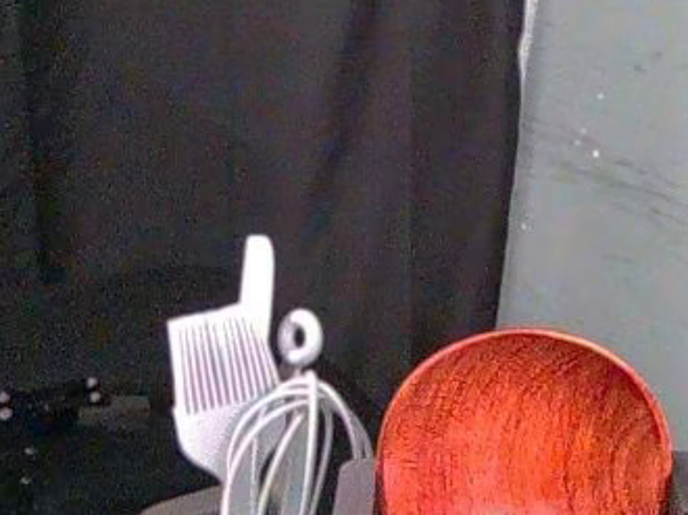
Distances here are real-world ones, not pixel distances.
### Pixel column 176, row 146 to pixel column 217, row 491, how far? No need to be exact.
Approx. 56 cm

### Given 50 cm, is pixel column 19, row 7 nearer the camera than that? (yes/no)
No

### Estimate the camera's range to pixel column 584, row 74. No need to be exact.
Approx. 82 cm

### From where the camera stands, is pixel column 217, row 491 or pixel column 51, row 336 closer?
Pixel column 217, row 491

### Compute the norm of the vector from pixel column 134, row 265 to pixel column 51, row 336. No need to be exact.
Approx. 13 cm

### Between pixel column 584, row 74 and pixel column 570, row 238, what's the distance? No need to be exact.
Approx. 18 cm

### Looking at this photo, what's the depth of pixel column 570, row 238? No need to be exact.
Approx. 87 cm

